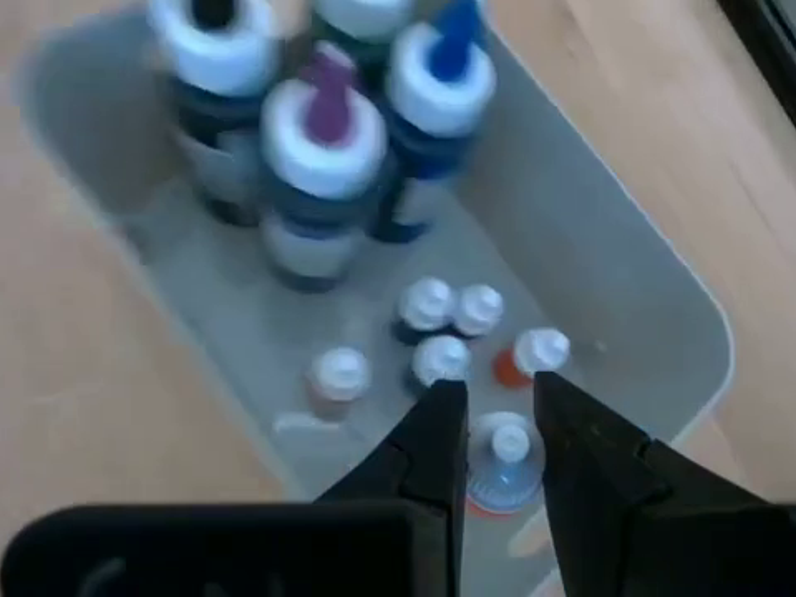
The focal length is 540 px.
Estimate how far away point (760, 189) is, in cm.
30.8
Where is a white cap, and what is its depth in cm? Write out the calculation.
Location: (441, 106)
Edges: (391, 62), (486, 105)
Size in pixels = sqrt((486 - 391)^2 + (105 - 62)^2) = 104 px
Real size ≈ 3.1 cm
Depth = focal length * real size / size in pixels = 540 * 3.1 / 104 = 16.1 cm
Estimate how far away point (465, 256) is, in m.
0.244
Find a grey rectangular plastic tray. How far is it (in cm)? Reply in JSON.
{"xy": [546, 232], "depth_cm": 21.4}
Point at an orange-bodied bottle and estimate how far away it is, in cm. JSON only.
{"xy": [538, 354], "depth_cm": 20.8}
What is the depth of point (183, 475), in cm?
19.1
